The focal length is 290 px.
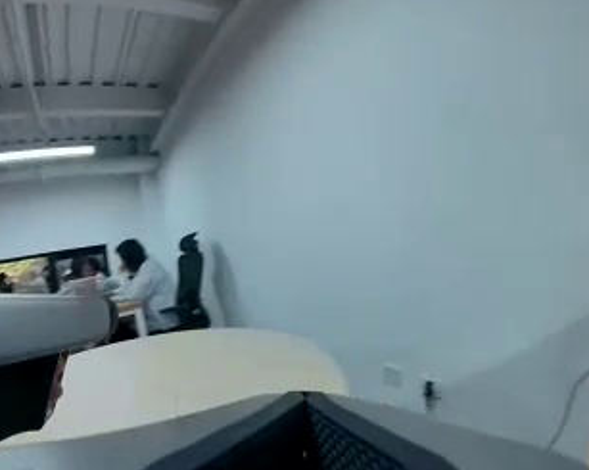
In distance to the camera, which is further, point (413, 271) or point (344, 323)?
point (344, 323)

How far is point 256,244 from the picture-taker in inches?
74.14

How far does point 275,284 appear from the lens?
1770 mm

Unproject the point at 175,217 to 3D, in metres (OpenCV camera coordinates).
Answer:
(-1.386, -0.208, 3.262)

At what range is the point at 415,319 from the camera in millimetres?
1025

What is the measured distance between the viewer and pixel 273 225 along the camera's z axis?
169.6 cm

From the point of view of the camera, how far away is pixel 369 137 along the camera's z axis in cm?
108.7

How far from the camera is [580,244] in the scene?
571mm

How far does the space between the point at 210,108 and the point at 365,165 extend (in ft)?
5.33

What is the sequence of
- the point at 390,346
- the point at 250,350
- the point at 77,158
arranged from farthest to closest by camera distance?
the point at 77,158 → the point at 390,346 → the point at 250,350

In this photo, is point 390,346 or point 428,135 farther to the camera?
point 390,346

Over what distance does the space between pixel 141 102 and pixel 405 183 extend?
3034 millimetres

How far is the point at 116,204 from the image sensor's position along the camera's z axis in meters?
3.87

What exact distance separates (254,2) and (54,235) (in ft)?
12.44

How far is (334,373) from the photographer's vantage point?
0.57 m

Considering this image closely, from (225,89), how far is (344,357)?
6.335 feet

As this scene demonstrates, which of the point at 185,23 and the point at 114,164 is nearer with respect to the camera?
the point at 185,23

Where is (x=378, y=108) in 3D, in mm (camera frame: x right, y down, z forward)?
(316, -487, 1029)

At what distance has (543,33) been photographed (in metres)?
0.55

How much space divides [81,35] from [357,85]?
2.39 m

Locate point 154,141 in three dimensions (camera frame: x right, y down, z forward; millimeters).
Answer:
(-1799, -1213, 3473)

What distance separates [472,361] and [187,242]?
7.626ft

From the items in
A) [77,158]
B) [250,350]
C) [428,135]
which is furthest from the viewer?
[77,158]
